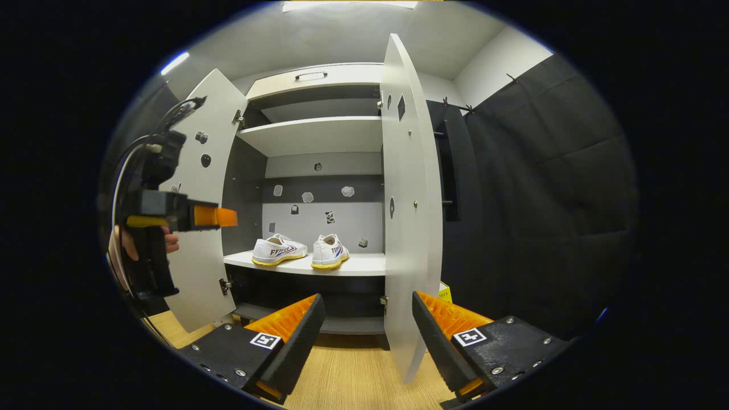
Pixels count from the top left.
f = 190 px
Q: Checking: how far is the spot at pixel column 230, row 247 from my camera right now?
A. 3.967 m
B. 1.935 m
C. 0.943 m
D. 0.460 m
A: D.
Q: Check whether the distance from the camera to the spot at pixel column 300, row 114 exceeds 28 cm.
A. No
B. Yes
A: B.
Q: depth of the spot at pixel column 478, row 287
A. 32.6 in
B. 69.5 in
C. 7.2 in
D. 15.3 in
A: A.
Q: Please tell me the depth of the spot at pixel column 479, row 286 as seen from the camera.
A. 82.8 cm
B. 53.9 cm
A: A.
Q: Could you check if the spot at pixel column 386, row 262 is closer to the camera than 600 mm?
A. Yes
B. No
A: A.
